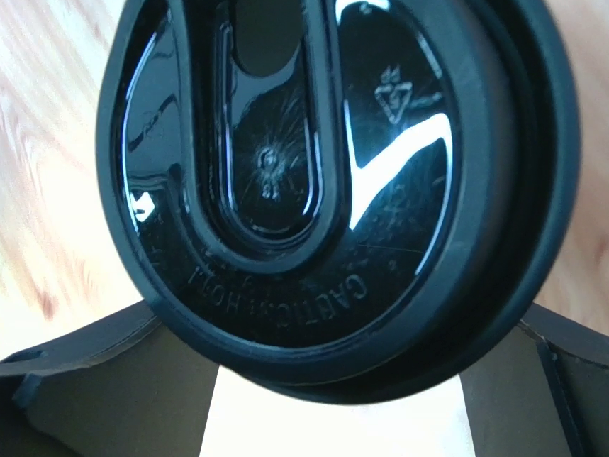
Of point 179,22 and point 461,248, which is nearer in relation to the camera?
point 461,248

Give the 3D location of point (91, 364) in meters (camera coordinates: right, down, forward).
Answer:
(-0.032, 0.021, 0.072)

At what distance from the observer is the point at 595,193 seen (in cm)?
13.6

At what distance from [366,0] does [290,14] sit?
0.050 ft

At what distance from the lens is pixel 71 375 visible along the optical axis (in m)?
0.07

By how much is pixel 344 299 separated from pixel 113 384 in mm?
41

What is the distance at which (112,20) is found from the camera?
0.738 ft

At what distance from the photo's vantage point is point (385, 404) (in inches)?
7.11

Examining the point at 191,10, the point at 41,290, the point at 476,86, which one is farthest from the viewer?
the point at 41,290

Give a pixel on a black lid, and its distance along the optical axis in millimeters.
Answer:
(315,179), 73 millimeters

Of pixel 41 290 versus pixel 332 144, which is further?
pixel 41 290

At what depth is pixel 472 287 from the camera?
63 mm

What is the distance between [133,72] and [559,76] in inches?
2.96

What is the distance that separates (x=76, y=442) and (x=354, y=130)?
0.198ft

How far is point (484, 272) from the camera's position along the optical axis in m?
0.06

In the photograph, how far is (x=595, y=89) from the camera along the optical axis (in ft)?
0.43

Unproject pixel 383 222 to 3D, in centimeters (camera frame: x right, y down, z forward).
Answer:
(1.2, -0.1, 6.6)

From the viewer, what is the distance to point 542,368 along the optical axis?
2.97 inches
